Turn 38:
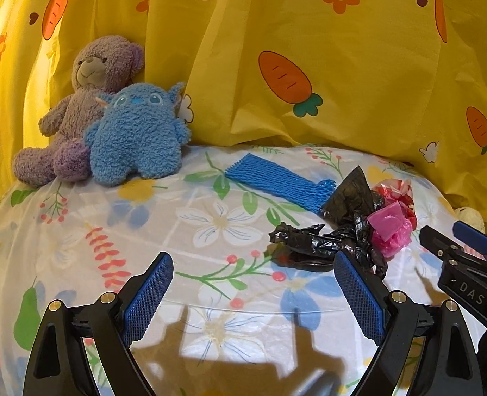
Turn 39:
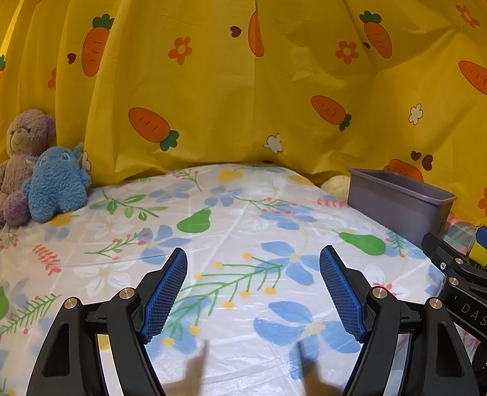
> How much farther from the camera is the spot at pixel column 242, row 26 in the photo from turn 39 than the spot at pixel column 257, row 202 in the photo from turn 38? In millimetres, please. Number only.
89
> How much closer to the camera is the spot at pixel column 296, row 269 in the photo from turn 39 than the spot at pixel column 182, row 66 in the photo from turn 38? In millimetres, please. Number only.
93
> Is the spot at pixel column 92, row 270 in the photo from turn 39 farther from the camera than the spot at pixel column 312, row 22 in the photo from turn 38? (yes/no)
no
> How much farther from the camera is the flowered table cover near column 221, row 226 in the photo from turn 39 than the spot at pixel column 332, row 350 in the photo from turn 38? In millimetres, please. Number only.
224
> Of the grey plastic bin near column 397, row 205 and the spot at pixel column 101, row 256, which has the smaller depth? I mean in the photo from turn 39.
spot at pixel column 101, row 256
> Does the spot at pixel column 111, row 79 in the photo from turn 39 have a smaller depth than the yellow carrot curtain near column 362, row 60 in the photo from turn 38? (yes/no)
no
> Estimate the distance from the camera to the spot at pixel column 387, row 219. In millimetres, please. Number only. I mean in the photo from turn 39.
339
